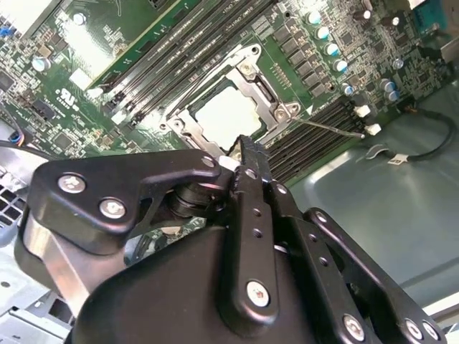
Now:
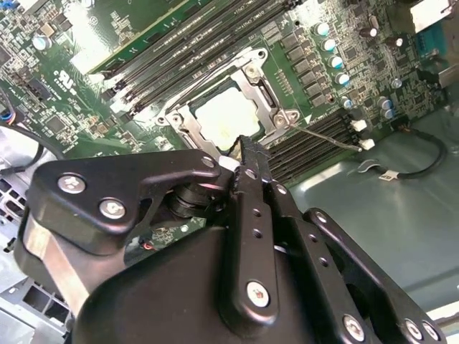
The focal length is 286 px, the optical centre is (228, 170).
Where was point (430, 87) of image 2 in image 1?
[434, 63]
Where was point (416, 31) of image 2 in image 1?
[411, 7]
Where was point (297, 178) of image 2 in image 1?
[305, 170]
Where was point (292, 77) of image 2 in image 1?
[288, 69]
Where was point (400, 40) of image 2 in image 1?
[396, 19]
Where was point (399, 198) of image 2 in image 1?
[410, 182]
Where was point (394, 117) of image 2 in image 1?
[399, 99]
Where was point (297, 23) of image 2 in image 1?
[288, 14]
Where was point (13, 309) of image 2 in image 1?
[40, 322]
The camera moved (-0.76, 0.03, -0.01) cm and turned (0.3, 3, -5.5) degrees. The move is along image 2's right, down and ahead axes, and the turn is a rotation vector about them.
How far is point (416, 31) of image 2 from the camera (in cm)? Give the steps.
Match in image 1: (411, 7)
Lens distortion: small
With the camera's turn undone = (411, 7) rotated by (-0.3, -3, 5.5) degrees = (404, 31)
Disparity in x = 404 − 416 = -12 px
Pixels from centre = 404 − 228 = 176 px
Depth = (focal length × move right − pixels from centre × move ahead) / disparity = (286 × (-0.76) − 176 × (-0.01)) / (-12) = (-217.36 − (-1.76)) / (-12) = -215.6 / (-12) = 18.0 cm
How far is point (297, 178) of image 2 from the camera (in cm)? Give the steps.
Match in image 1: (305, 170)
Lens distortion: small
With the camera's turn undone = (305, 170) rotated by (-0.3, -3, 5.5) degrees = (289, 178)
Disparity in x = 289 − 297 = -8 px, too small to triangulate
Estimated depth ≈ 26.4 cm
